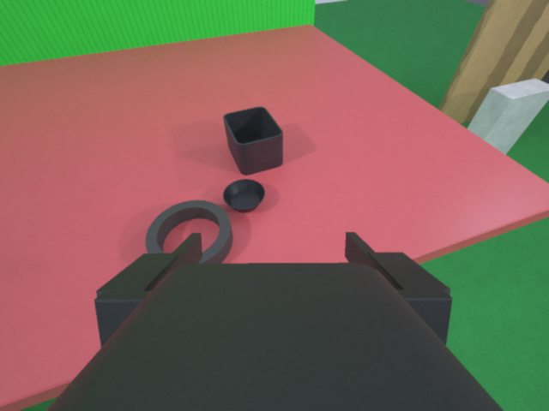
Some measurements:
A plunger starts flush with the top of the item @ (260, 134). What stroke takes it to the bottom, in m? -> 0.056
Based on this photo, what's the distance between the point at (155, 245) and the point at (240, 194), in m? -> 0.135
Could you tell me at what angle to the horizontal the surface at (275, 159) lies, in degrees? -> 90
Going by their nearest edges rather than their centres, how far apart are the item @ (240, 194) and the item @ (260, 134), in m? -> 0.030
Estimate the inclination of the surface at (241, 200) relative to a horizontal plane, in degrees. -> 0
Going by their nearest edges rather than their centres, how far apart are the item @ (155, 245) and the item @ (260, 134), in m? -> 0.087
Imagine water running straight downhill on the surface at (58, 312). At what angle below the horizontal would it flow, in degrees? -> 0
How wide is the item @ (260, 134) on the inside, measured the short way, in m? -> 0.069
